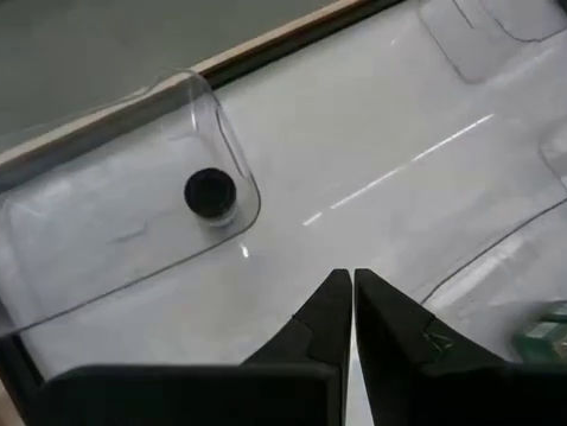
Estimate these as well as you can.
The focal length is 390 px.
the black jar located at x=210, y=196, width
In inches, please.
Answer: Close to 1.7 inches.
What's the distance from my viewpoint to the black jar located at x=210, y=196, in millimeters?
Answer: 331 millimeters, roughly.
